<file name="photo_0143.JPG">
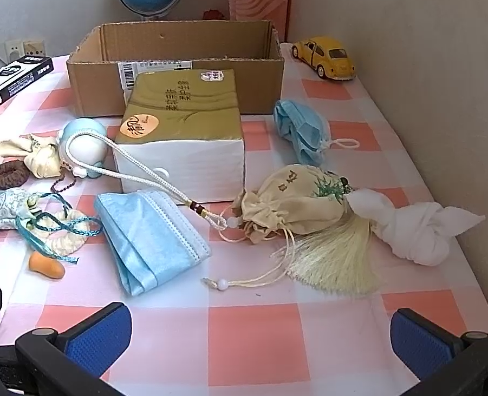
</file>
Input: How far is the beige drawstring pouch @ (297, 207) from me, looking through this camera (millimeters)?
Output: About 270 millimeters
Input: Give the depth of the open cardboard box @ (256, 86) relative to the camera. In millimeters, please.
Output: About 403 millimeters
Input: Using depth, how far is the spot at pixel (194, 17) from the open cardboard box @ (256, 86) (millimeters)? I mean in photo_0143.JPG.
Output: About 1068 millimeters
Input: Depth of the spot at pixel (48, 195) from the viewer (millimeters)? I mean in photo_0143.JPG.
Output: About 307 millimeters
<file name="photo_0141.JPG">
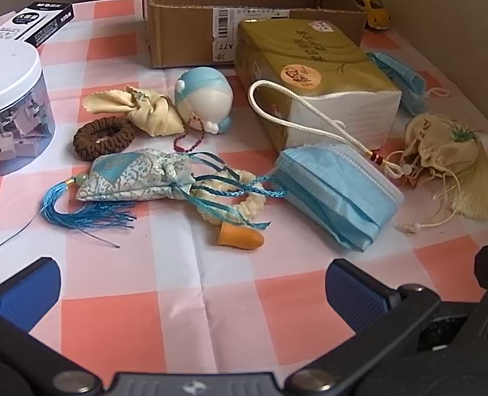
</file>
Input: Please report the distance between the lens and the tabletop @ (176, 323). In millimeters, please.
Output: About 209 millimeters
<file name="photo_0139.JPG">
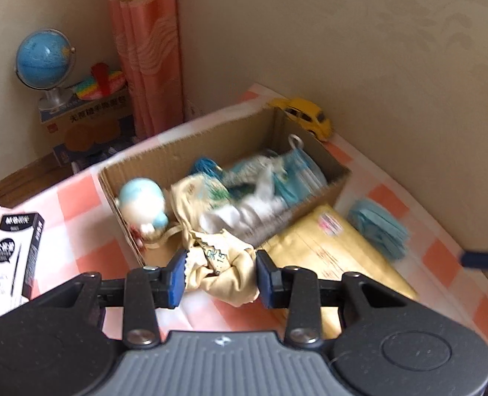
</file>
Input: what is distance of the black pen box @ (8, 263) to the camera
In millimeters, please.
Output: About 223 millimeters
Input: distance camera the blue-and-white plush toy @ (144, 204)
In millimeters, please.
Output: About 242 millimeters
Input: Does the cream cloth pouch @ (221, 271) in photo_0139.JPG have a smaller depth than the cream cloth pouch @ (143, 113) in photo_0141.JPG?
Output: Yes
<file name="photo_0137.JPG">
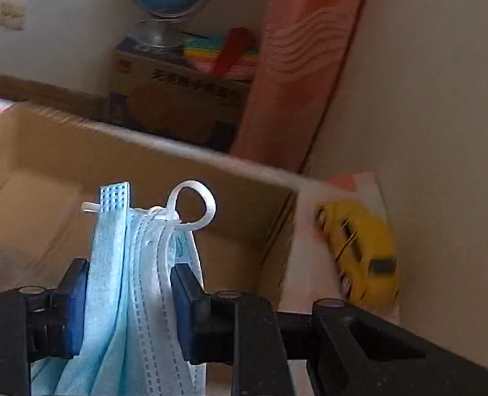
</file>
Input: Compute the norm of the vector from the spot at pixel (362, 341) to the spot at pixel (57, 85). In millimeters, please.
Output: About 1416 millimeters
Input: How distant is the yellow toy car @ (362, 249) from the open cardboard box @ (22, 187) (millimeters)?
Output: About 279 millimeters
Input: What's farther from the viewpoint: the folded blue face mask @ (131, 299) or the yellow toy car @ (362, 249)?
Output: The yellow toy car
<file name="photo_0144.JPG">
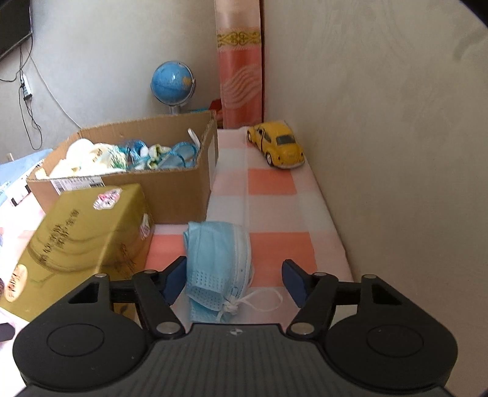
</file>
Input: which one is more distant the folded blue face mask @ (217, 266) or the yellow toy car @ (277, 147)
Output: The yellow toy car
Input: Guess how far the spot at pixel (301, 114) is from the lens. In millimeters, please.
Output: About 313 millimeters
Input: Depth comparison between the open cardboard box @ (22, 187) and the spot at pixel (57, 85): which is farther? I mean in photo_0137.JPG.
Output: The spot at pixel (57, 85)
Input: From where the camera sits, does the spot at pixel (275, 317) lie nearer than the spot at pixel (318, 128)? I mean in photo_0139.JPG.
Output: Yes
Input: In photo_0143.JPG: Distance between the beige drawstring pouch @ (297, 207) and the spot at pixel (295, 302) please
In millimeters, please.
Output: About 64 millimeters
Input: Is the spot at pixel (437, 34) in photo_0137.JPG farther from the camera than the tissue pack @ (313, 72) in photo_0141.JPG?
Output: Yes
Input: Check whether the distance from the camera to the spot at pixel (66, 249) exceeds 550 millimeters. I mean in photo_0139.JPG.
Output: No
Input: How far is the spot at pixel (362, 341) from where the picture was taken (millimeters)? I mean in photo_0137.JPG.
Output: About 85 millimeters
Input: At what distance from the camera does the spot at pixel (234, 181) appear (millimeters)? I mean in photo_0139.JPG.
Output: About 307 millimeters
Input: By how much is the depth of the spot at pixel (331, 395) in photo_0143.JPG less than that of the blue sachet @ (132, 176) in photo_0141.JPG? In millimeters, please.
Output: 56 millimeters
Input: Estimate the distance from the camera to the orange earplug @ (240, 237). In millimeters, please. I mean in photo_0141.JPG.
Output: About 244 millimeters
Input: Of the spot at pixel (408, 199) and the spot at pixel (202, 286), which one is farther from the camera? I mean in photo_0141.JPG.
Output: The spot at pixel (408, 199)
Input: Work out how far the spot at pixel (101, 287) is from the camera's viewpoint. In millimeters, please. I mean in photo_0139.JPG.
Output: About 84 millimeters
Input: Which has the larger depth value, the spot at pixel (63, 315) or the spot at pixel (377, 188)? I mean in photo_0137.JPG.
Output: The spot at pixel (377, 188)
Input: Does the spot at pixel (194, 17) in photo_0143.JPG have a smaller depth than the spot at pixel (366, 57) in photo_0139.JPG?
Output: No
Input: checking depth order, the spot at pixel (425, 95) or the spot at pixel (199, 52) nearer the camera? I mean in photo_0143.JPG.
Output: The spot at pixel (425, 95)
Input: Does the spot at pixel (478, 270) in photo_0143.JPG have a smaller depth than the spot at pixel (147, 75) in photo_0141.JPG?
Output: Yes
